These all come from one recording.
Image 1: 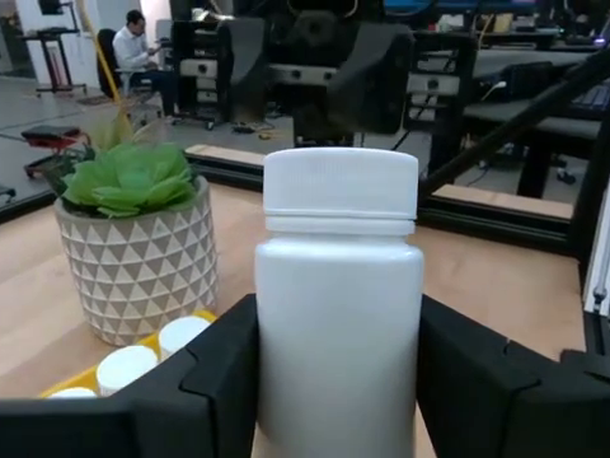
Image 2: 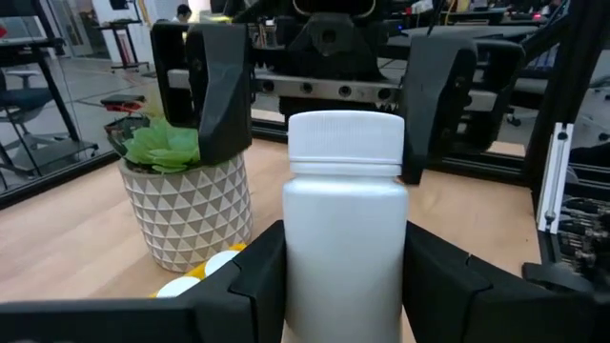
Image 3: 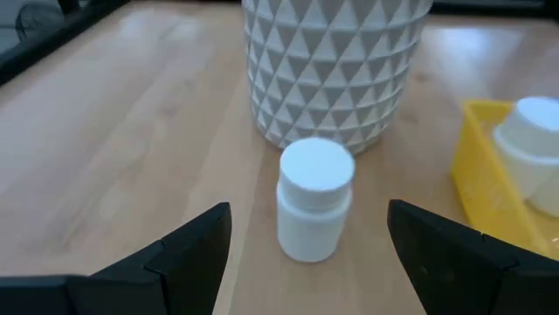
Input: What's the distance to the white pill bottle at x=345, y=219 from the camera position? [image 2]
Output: 0.08 m
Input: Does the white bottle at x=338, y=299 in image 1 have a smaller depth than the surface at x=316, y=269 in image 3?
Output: Yes
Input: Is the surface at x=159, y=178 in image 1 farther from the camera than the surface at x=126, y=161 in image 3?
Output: Yes
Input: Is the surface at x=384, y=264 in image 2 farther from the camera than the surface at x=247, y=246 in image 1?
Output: No
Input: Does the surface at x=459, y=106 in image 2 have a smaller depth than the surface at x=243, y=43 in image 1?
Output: Yes
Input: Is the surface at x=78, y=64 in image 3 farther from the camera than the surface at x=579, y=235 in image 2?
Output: No
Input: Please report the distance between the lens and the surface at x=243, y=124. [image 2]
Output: 0.13 m
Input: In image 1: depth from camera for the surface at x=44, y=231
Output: 0.57 m
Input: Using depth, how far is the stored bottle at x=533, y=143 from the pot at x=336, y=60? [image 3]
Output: 0.12 m
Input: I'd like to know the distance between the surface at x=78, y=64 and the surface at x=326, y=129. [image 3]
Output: 0.34 m
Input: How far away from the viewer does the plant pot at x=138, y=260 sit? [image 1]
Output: 0.32 m
